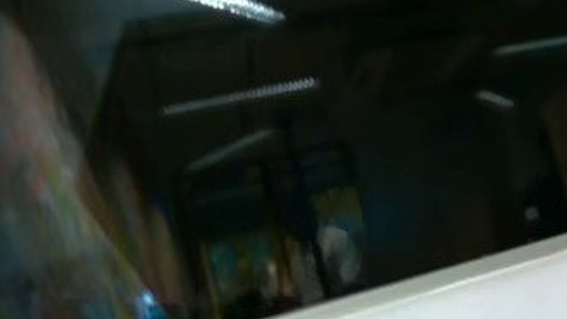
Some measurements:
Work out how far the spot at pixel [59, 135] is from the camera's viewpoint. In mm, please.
About 835 millimetres.
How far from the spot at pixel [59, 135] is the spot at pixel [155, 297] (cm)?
Around 27 centimetres.
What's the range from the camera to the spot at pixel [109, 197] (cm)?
Estimated at 81 centimetres.
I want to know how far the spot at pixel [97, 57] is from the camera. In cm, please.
Roughly 88 centimetres from the viewpoint.
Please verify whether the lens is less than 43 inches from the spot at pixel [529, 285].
Yes
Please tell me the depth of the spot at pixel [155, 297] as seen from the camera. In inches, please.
Around 30 inches.
